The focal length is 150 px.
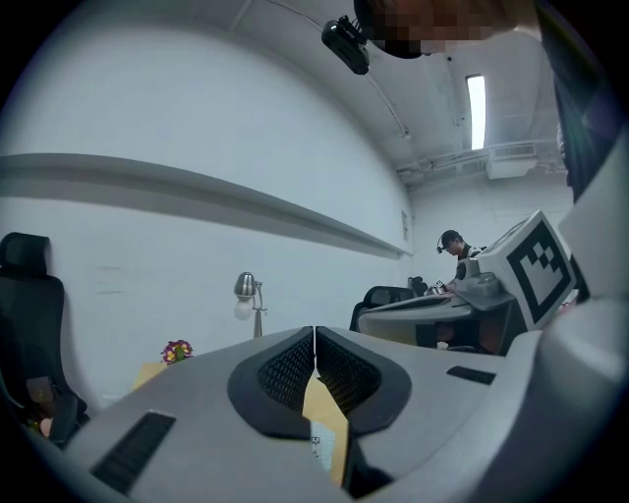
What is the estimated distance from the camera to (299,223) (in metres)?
1.03

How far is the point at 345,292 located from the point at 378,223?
3.103 ft

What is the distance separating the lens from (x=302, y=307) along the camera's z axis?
1000mm

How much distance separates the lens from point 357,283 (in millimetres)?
1515

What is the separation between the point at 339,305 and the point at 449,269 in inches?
112.23

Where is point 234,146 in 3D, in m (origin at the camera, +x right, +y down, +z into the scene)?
(-0.394, -0.518, 0.583)

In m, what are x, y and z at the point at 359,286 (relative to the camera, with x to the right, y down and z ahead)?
(0.476, 0.368, 1.536)

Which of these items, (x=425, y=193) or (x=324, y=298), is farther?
(x=425, y=193)

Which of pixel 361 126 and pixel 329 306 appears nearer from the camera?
pixel 329 306

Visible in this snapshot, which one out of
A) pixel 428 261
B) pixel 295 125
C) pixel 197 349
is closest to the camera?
pixel 197 349

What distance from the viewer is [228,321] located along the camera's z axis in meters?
0.66

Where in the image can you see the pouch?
[321,445]

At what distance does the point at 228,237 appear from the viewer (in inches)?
27.59

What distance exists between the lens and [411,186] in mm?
3159

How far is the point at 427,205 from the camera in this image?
293.0 cm

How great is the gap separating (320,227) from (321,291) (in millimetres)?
511

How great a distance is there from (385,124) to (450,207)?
234.6 cm

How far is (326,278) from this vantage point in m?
1.19
